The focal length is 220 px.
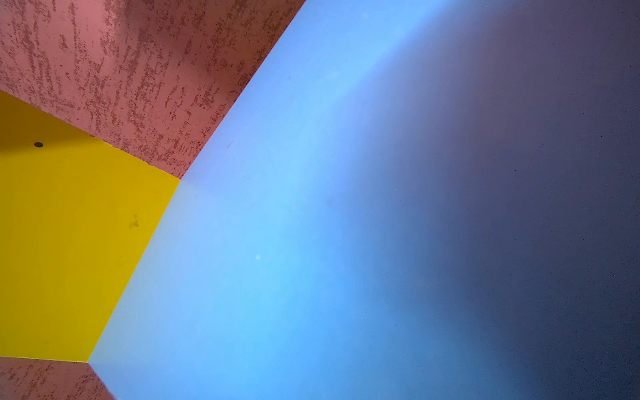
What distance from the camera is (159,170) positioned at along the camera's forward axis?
0.302 metres

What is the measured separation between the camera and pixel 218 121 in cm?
46.2

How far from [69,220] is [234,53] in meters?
0.294

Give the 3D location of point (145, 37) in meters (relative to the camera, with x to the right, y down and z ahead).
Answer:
(-0.259, -0.225, 0.342)

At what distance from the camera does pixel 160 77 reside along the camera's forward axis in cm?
39.3

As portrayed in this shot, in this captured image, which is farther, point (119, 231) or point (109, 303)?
point (119, 231)

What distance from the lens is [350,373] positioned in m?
0.023

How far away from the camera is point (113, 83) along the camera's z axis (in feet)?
1.332

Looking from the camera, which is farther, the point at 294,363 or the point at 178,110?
the point at 178,110

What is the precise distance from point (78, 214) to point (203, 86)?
266mm

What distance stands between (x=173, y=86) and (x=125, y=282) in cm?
32.2

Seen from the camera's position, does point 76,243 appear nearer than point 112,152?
Yes

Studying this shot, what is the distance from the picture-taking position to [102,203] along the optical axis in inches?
9.83

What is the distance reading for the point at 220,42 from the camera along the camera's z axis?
345 millimetres

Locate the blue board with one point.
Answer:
(277,242)

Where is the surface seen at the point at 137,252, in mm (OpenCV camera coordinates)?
(-201, 62, 255)

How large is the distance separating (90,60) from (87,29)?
5.3 cm

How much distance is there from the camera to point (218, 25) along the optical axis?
1.075 feet
